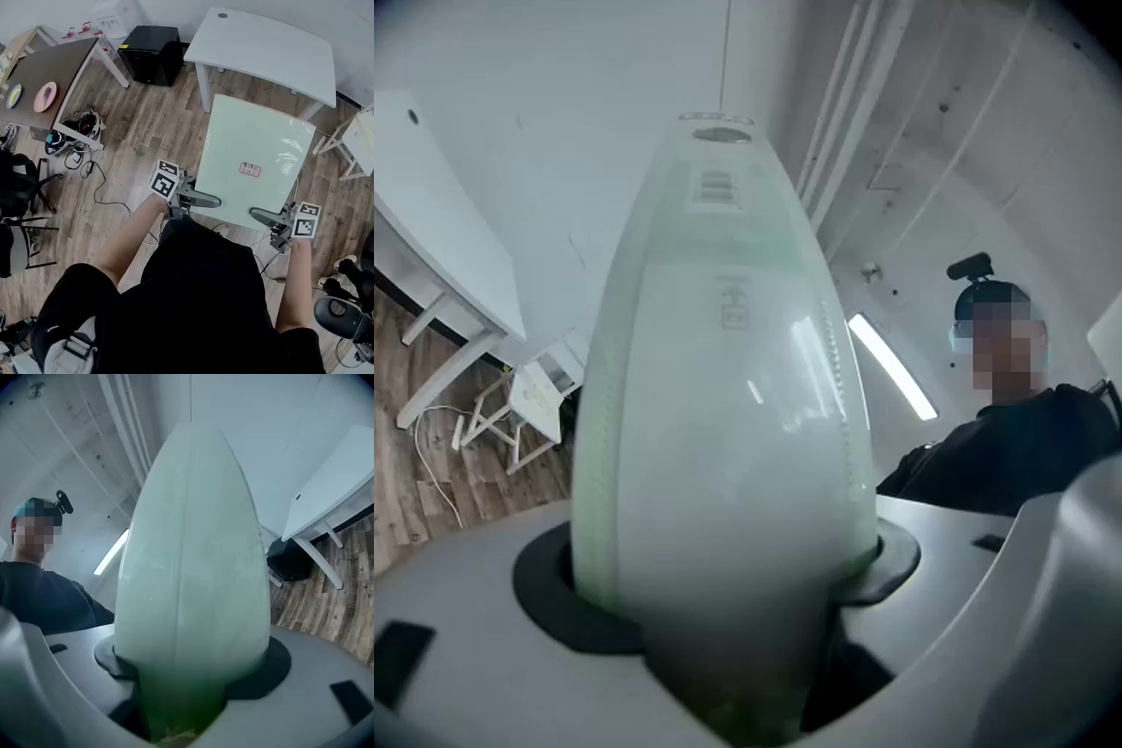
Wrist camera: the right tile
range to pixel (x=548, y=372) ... 162 cm
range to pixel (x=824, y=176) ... 124 cm
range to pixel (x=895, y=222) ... 186 cm
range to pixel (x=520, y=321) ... 53 cm
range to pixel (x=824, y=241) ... 217 cm
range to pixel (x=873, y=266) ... 155 cm
